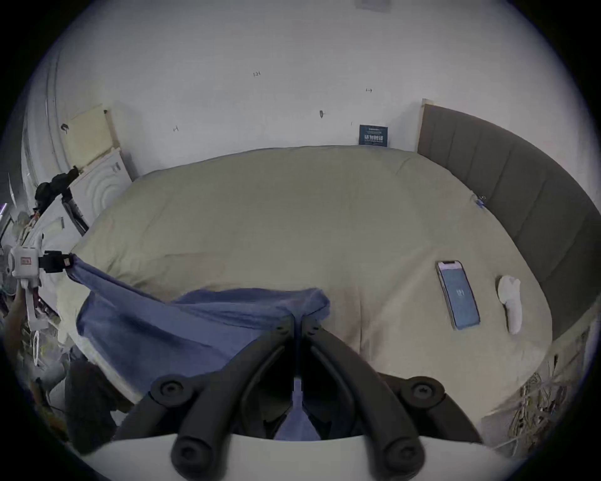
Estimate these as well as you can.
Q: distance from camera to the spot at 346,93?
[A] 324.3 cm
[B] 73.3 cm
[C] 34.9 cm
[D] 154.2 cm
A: [B] 73.3 cm
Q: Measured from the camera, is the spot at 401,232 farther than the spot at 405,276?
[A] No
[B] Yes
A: [B] Yes
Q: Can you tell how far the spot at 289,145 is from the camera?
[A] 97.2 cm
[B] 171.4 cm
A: [A] 97.2 cm
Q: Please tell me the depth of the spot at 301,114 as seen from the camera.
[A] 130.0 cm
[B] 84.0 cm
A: [B] 84.0 cm
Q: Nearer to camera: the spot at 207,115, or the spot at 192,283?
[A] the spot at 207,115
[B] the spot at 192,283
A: [B] the spot at 192,283
